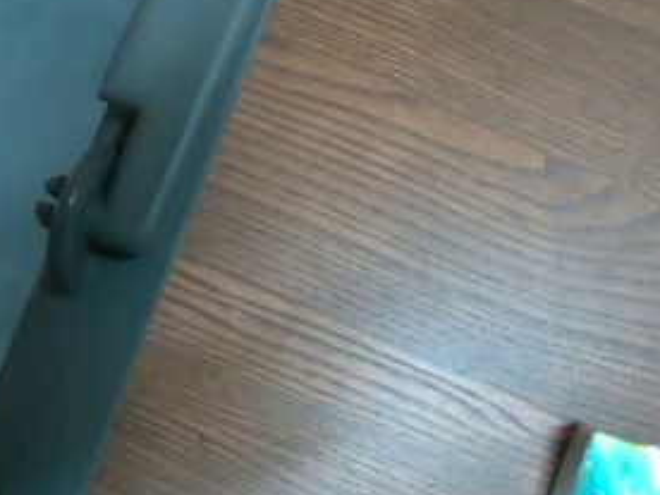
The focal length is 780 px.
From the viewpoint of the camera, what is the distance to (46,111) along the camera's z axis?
383 mm

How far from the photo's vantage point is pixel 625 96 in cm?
41.0

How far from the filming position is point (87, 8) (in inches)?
15.42

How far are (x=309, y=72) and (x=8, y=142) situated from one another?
0.495ft

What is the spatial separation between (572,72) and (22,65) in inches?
11.08

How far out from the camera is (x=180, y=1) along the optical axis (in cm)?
17.3

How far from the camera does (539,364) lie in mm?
387

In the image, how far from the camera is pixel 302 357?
1.242 ft

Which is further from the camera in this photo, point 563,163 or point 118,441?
point 563,163

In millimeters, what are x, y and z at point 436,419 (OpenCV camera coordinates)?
(53, 84, 379)

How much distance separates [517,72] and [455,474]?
8.22 inches

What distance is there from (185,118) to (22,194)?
0.783ft

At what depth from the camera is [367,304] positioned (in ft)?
1.26

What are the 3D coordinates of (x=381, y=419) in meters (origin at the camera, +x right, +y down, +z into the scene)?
(0.025, 0.084, 0.377)

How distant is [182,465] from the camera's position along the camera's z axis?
0.37m

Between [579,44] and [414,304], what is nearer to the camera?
[414,304]

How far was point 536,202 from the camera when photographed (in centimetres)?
39.8

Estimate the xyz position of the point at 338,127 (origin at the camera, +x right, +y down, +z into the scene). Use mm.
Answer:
(5, -61, 395)

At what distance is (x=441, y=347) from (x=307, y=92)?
146 millimetres

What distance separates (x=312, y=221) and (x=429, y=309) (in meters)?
0.07
